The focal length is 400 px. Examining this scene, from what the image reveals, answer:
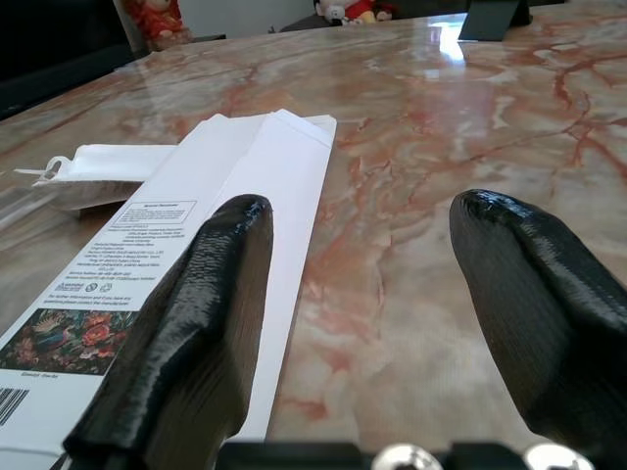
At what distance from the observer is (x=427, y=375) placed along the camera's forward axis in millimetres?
157

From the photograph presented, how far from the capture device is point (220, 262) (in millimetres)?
65

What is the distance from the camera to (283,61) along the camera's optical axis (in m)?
0.639

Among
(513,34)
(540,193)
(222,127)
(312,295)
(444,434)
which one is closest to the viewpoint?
(444,434)

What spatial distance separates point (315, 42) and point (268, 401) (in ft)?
2.306

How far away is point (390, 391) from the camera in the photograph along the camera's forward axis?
0.507ft

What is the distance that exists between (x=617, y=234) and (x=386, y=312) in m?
0.131

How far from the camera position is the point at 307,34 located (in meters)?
0.795

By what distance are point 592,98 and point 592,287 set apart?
37.6 cm

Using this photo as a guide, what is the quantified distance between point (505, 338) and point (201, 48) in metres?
0.933

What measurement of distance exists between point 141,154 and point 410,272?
0.865 feet

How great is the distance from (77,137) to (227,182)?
1.097 feet

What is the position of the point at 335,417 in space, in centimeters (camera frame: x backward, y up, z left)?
(-14.9, -7.1, -1.0)

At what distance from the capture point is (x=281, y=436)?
147 millimetres

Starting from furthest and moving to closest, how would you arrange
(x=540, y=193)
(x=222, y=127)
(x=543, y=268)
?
(x=222, y=127), (x=540, y=193), (x=543, y=268)

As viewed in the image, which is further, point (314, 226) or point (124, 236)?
point (314, 226)

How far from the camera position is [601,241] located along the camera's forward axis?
20.2 cm

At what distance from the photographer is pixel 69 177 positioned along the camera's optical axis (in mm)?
282

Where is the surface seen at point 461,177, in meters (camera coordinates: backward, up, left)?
(-0.271, 0.035, -0.105)

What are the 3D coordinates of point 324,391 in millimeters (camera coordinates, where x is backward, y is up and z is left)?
(-159, -65, -7)

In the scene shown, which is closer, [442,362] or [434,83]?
[442,362]

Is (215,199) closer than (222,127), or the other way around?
(215,199)

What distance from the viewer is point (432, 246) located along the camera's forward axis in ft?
0.721
